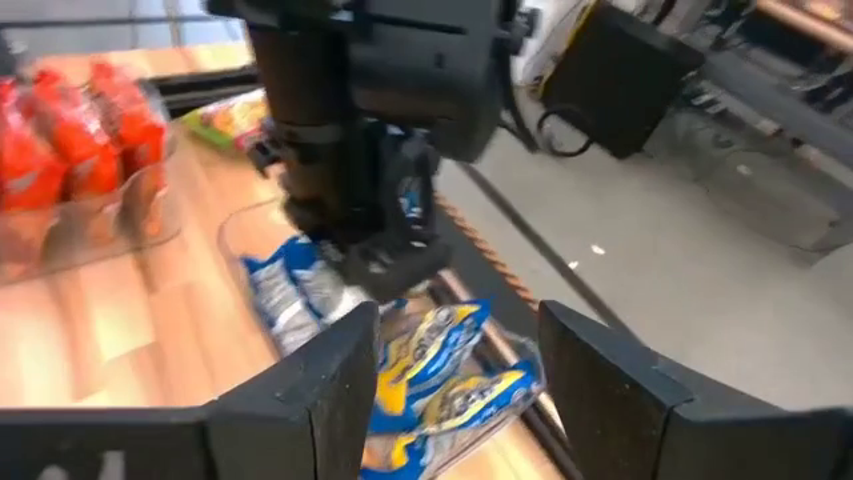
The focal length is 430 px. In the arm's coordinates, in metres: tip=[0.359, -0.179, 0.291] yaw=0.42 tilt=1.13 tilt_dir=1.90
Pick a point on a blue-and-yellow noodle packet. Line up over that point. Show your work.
Blue-and-yellow noodle packet: pixel (421, 359)
Spot straight below the gripper: below the image
Gap right in the image ≈ 0.035 m
Gap up in the image ≈ 0.121 m
Image right, in the arm's axes = (cos(yaw), sin(yaw)) = (cos(0.42), sin(0.42)) = (0.913, 0.408)
Image up, in the arm's axes = (-sin(yaw), cos(yaw)) = (-0.408, 0.913)
Move = gap right × image right + gap up × image up = 0.035 × (0.913, 0.408) + 0.121 × (-0.408, 0.913) = (-0.017, 0.125) m
Target = tip + move = (0.359, -0.179) + (-0.017, 0.125) = (0.342, -0.054) m
Distance to move = √((-0.017)² + 0.125²) = 0.126 m
Already lined up (within 0.02 m)? 0.126 ≥ 0.02, so no
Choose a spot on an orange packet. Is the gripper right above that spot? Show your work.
Orange packet: pixel (33, 168)
Spot straight below the gripper: below the image
Gap right in the image ≈ -0.302 m
Gap up in the image ≈ 0.225 m
Image right, in the arm's axes = (cos(yaw), sin(yaw)) = (cos(0.42), sin(0.42)) = (0.913, 0.408)
Image up, in the arm's axes = (-sin(yaw), cos(yaw)) = (-0.408, 0.913)
Move = gap right × image right + gap up × image up = -0.302 × (0.913, 0.408) + 0.225 × (-0.408, 0.913) = (-0.368, 0.082) m
Target = tip + move = (0.359, -0.179) + (-0.368, 0.082) = (-0.009, -0.097) m
Distance to move = √((-0.368)² + 0.082²) = 0.377 m
Lined up (within 0.02 m)? 0.377 ≥ 0.02, so no
